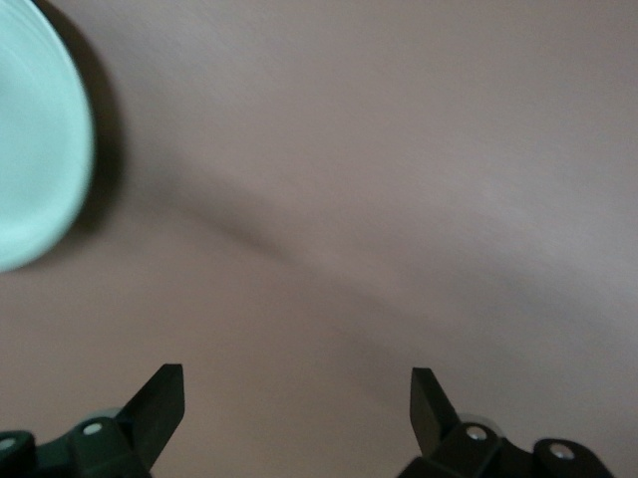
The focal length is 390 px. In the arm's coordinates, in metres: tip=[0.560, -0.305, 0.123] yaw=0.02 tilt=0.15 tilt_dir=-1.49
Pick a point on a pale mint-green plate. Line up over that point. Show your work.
Pale mint-green plate: at (45, 115)
Going straight down, the gripper lands at: (306, 288)
Offset right in the picture ≈ -0.165 m
Offset up in the picture ≈ 0.125 m
Picture right, in the arm's axes = (cos(yaw), sin(yaw)) = (cos(0.02), sin(0.02)) = (1.000, 0.020)
Picture up, in the arm's axes = (-sin(yaw), cos(yaw)) = (-0.020, 1.000)
Move = offset right × picture right + offset up × picture up = -0.165 × (1.000, 0.020) + 0.125 × (-0.020, 1.000) = (-0.168, 0.122) m
New position = tip + move = (0.560, -0.305) + (-0.168, 0.122) = (0.392, -0.183) m
Length of the move = √((-0.168)² + 0.122²) = 0.208 m
Already lined up (within 0.02 m)? 0.208 ≥ 0.02, so no
